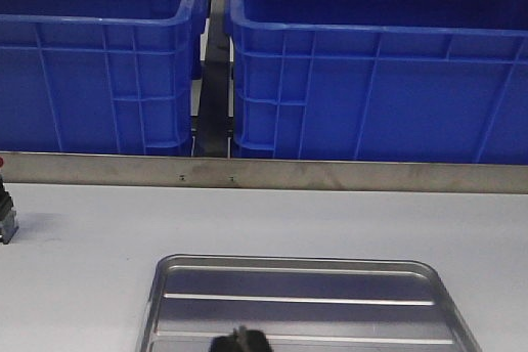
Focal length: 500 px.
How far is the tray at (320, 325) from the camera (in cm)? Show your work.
Real size ~ 23.7 cm
Edges: (144, 320), (471, 330)
Apparent size = sqrt((471 - 144)**2 + (330 - 320)**2) = 327 px
Distance from the camera = focal length * real size / apparent size = 500 * 23.7 / 327 = 36.2 cm
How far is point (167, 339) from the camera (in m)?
0.361
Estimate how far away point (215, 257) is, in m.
0.439
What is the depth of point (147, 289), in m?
0.415
